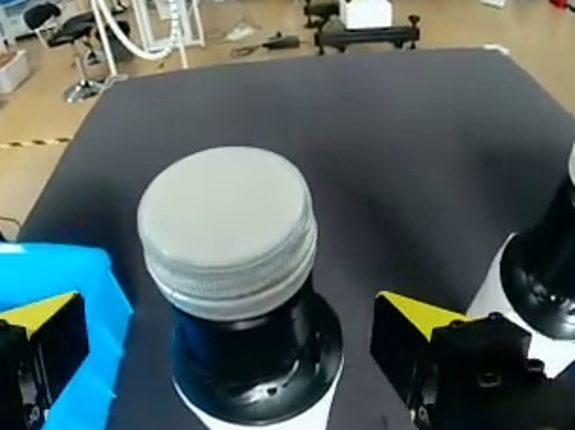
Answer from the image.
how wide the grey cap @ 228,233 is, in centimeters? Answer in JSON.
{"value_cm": 3.6}
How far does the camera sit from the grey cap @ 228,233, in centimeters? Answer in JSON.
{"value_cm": 7.9}
